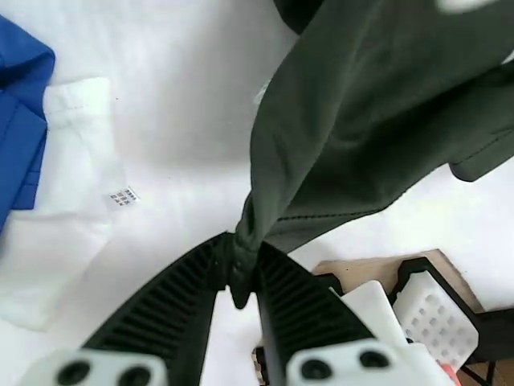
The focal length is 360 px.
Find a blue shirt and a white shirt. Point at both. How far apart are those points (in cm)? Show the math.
Blue shirt: pixel (20, 89), depth: about 15.6 cm
White shirt: pixel (68, 194), depth: about 17.1 cm
Difference in the image plane: about 4.7 cm
Depth difference = 17.1 - 15.6 = 1.5 cm
Total distance = sqrt(difference in the image plane^2 + depth difference^2) = sqrt(4.7^2 + 1.5^2) = 4.9 cm
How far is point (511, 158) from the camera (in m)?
0.183
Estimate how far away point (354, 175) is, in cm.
17.5
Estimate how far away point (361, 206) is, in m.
0.175
